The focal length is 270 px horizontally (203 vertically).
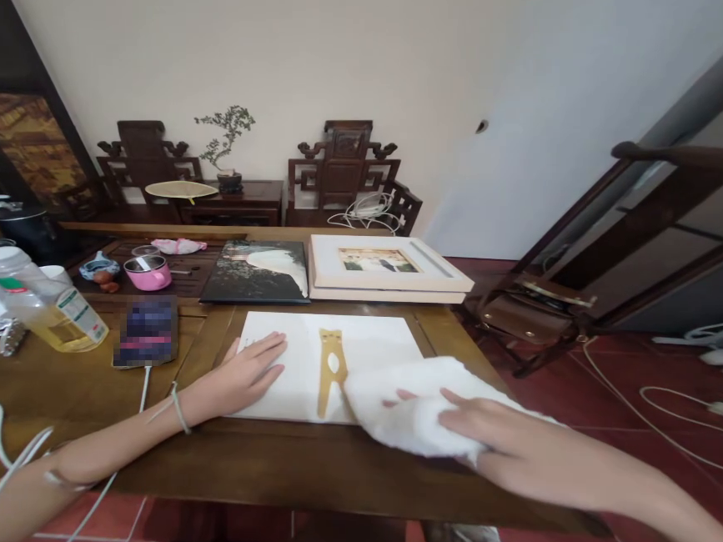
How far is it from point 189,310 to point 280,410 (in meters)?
0.282

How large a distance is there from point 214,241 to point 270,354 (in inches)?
22.65

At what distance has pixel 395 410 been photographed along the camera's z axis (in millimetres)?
254

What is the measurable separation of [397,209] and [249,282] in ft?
3.604

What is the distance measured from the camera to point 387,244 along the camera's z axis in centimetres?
67.8

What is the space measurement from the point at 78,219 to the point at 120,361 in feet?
4.531

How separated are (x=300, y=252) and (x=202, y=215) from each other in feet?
2.694

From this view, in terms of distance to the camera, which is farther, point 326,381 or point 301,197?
point 301,197

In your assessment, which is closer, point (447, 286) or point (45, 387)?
point (45, 387)

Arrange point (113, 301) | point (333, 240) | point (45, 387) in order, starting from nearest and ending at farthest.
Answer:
point (45, 387) < point (113, 301) < point (333, 240)

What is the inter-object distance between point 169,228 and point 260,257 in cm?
64.2

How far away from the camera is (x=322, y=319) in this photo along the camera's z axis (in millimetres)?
424

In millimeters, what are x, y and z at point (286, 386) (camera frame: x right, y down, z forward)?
(-86, 186, 302)

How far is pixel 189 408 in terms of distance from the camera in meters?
0.212

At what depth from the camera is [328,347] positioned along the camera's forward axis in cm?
37.3

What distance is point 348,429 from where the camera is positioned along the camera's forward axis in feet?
0.939

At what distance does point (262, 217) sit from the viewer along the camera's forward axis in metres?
1.135

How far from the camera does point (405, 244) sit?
2.240ft

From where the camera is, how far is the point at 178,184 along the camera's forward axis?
3.381 feet

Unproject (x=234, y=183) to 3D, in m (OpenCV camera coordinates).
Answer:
(-0.554, -0.526, 1.125)

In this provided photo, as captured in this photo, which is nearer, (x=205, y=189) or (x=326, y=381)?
(x=326, y=381)

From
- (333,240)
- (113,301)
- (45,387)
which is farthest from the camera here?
(333,240)

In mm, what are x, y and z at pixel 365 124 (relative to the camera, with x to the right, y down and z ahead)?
(3, -879, 1342)
